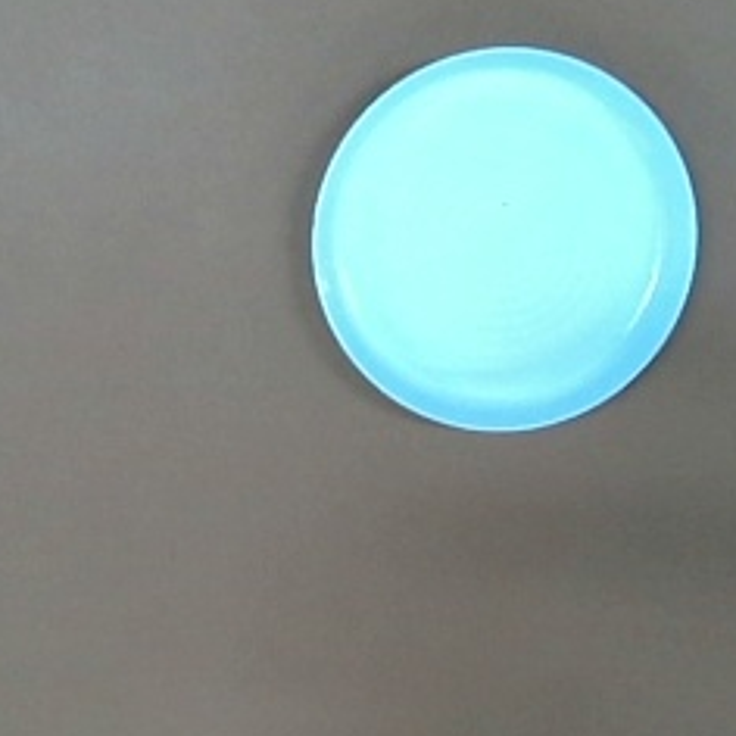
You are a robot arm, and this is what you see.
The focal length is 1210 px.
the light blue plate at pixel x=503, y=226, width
Roughly 185 mm.
